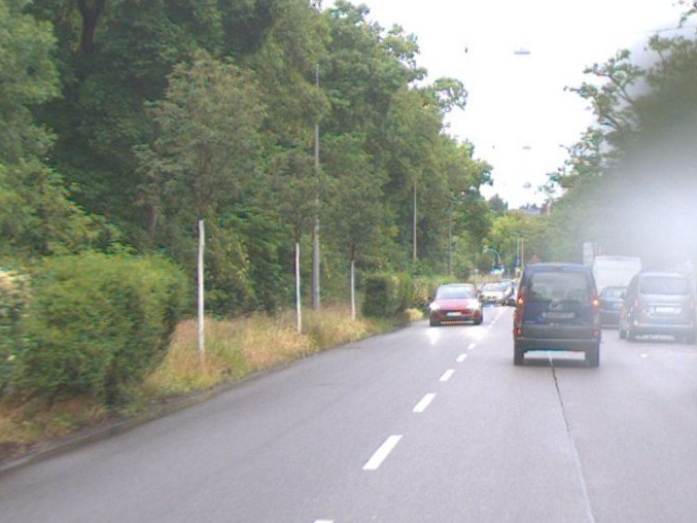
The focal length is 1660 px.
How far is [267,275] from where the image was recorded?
229 feet

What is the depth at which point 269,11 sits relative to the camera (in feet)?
152

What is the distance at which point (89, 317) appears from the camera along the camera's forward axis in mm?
17647

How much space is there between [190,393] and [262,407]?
116 inches

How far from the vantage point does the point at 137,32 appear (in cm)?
4399

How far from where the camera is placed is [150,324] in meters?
20.5

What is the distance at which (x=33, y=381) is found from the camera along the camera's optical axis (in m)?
17.0

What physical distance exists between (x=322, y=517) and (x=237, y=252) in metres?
49.8

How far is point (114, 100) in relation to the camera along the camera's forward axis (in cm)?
4534

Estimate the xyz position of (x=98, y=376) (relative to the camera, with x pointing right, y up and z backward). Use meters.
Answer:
(-2.63, -1.17, -18.17)

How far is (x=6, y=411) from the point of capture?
1706cm

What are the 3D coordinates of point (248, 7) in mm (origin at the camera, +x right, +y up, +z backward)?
(-2605, 6426, -45066)

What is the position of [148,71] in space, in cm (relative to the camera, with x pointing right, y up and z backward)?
(-510, 467, -4417)

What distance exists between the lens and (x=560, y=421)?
17940mm

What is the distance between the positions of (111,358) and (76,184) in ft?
91.0

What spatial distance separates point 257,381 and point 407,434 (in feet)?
31.8
